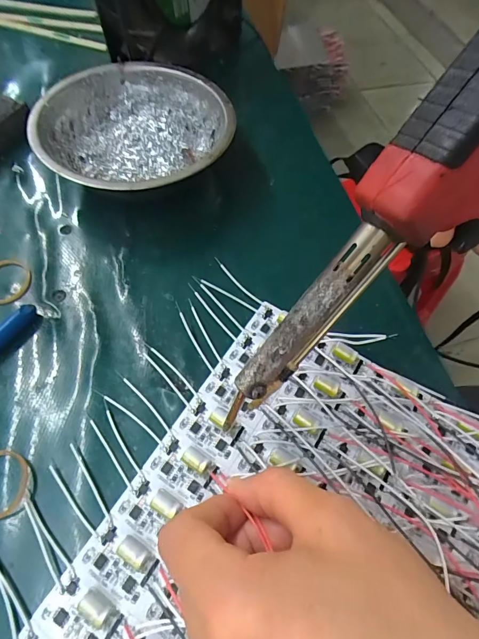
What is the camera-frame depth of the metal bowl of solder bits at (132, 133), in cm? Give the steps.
Edges: (26, 125), (236, 125)
True span across the view ≈ 14.6 cm
Span in pixels = 236 - 26 = 210 px
Focal length ≈ 380 px
Distance = focal length × true span / span in pixels = 380 × 14.6 / 210 = 26.4 cm
